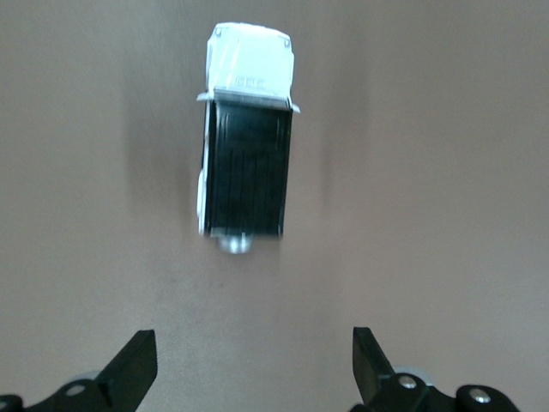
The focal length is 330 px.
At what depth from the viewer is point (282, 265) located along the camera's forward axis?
0.234m

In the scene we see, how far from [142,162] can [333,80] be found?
0.445ft

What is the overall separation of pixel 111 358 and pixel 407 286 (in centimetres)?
21.8

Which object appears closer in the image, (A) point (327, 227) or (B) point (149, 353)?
(B) point (149, 353)

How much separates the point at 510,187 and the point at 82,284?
319mm

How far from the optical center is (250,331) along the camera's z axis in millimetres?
236

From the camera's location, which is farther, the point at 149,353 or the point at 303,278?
the point at 303,278

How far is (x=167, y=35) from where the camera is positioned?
0.658ft

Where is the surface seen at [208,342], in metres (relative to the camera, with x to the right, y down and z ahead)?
(-0.048, 0.093, 0.232)

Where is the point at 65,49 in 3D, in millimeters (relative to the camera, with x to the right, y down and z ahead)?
(-123, -93, 192)

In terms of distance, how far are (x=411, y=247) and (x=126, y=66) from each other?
23.0cm

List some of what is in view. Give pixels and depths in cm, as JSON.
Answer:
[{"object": "jeep toy", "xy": [247, 176], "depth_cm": 17.0}]

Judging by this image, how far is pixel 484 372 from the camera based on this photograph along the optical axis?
0.279 m

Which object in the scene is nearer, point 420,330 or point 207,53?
point 207,53

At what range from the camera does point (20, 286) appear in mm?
204

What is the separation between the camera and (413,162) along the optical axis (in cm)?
24.2

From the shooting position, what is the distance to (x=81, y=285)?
8.31 inches

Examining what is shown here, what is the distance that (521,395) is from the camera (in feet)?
0.949
